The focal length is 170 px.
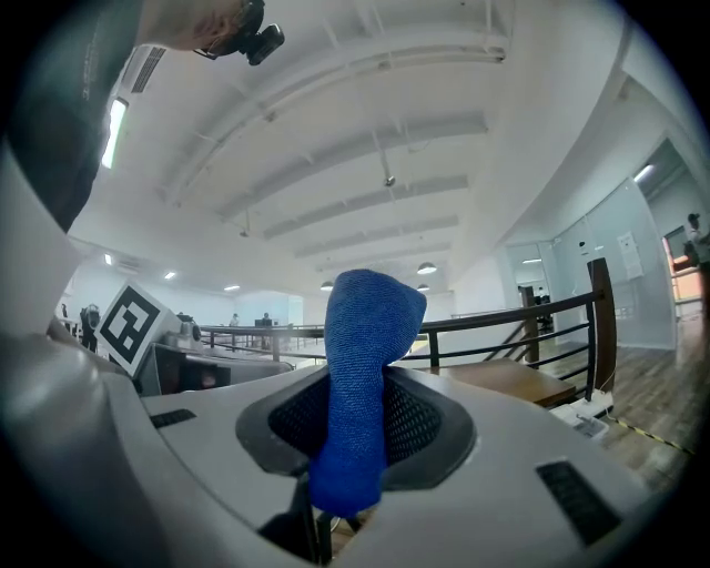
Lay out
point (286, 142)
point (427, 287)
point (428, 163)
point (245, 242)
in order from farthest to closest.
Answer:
point (427, 287) → point (245, 242) → point (428, 163) → point (286, 142)

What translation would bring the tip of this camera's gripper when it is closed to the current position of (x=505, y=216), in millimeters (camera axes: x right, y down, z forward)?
(2321, -1089, 1877)

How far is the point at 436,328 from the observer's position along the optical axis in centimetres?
102.2

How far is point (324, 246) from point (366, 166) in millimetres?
2874

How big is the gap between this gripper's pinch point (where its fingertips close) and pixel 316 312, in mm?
6787

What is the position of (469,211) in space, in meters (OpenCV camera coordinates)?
(2.707, -1.720, 3.352)

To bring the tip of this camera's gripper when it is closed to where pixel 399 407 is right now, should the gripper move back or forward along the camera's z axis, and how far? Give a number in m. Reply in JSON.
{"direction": "back", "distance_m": 0.027}

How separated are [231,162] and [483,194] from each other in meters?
4.568

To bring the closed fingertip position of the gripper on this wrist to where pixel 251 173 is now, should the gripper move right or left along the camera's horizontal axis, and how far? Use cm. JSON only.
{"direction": "left", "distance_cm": 188.2}

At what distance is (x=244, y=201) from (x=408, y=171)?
134.47 inches

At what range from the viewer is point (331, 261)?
595.2 cm

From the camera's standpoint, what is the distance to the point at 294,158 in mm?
2323

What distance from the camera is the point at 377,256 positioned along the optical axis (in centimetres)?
581.9

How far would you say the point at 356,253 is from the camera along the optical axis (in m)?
5.588

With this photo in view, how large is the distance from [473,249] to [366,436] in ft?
15.234

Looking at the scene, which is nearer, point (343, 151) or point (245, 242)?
point (343, 151)

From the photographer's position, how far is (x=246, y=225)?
360.4 centimetres

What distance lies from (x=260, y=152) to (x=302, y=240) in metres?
2.849

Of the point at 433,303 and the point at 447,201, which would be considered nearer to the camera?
the point at 447,201

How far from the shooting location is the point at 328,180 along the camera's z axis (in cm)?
292.9

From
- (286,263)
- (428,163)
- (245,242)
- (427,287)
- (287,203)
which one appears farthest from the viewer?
(427,287)

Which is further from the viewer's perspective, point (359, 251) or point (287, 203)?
point (359, 251)

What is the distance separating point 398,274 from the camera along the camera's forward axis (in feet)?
20.828

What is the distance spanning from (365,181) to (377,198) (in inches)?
21.00

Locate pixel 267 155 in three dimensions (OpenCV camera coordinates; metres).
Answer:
(-1.435, -2.103, 2.180)

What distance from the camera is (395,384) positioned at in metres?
0.084

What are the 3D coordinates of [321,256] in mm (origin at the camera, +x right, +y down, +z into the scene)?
(-1158, -915, 5571)
